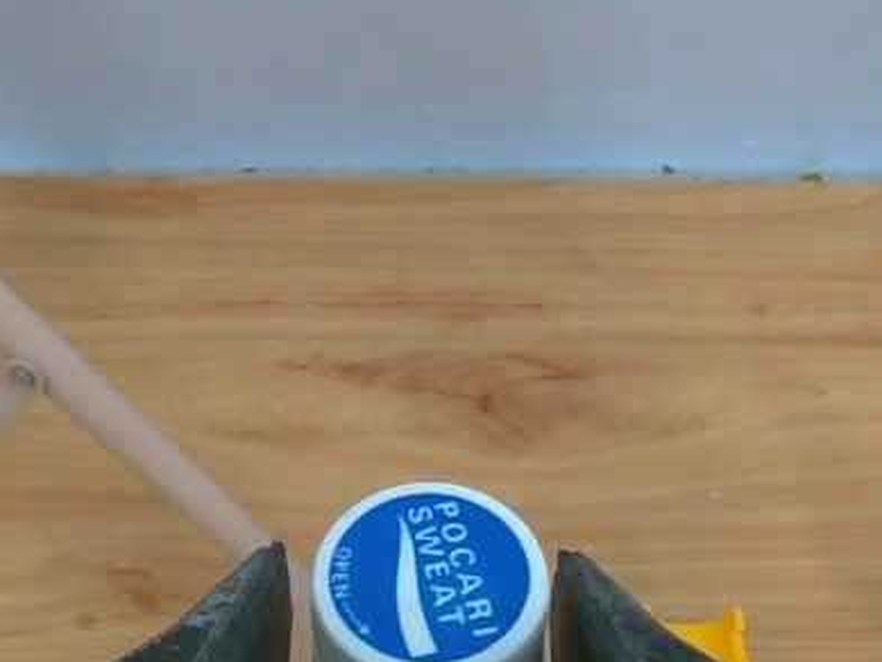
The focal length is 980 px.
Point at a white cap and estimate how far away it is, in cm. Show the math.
Position in the image: (431, 567)
Endpoints: (314, 623), (545, 623)
Size in pixels = 545 - 314 = 231 px
Actual size ≈ 2.7 cm
Distance from the camera = focal length · actual size / size in pixels = 980 · 2.7 / 231 = 11.5 cm
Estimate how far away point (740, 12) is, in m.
0.473
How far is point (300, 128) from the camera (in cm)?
50.9
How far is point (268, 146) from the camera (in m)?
0.515
